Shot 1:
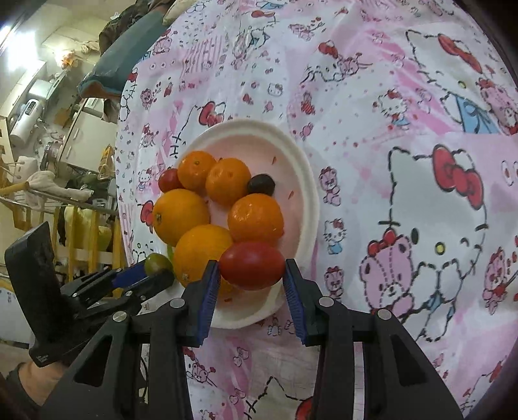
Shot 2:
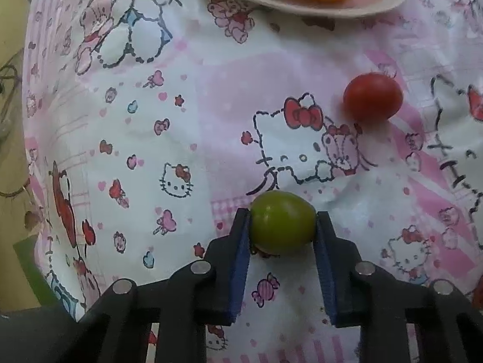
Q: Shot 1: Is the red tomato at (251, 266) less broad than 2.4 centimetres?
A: No
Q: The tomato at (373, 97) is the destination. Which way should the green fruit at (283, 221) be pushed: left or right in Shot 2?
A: Right
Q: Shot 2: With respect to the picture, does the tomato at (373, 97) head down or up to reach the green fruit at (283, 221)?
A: Down
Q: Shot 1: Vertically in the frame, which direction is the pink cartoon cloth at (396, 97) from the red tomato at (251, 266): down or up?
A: Up
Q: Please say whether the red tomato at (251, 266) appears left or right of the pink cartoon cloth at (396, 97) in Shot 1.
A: Left
